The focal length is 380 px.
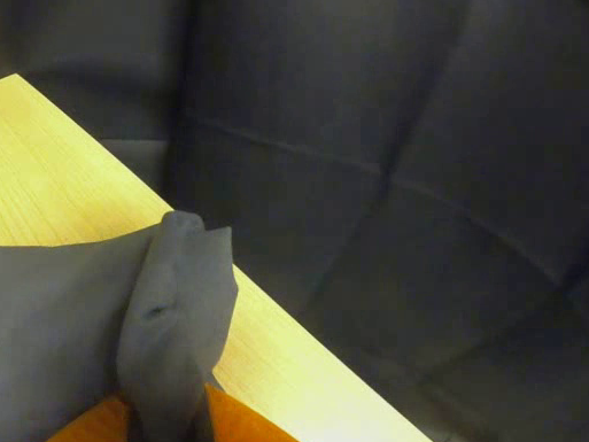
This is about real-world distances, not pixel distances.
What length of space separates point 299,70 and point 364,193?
194 mm

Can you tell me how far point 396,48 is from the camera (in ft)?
1.237

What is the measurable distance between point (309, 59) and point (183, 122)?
24.1 cm

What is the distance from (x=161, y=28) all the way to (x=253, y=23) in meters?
0.146

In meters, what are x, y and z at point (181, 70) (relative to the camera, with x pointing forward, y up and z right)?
(0.511, 0.268, -0.156)

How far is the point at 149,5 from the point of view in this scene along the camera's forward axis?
0.403 m

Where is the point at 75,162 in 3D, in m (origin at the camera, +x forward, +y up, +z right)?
(0.259, 0.058, -0.175)

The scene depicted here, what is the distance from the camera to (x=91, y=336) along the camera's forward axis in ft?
0.465

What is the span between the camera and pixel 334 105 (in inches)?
17.63

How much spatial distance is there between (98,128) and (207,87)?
0.593 ft

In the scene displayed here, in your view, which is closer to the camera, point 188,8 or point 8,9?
point 8,9

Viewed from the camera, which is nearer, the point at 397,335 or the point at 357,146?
the point at 357,146

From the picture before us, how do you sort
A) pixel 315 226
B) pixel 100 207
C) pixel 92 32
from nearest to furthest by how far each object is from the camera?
pixel 100 207, pixel 92 32, pixel 315 226

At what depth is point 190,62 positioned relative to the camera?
487 mm

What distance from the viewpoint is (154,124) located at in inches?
22.02

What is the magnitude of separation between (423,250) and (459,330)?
0.171m

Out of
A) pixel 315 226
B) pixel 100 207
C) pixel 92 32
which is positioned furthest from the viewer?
pixel 315 226

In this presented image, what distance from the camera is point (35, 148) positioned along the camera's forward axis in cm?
25.9

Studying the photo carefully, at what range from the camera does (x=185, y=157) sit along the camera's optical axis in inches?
22.34

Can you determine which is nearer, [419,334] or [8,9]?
[8,9]

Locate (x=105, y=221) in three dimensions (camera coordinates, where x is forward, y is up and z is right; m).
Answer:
(0.228, 0.001, -0.129)

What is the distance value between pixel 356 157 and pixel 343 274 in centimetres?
19.8

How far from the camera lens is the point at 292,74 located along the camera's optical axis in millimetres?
443
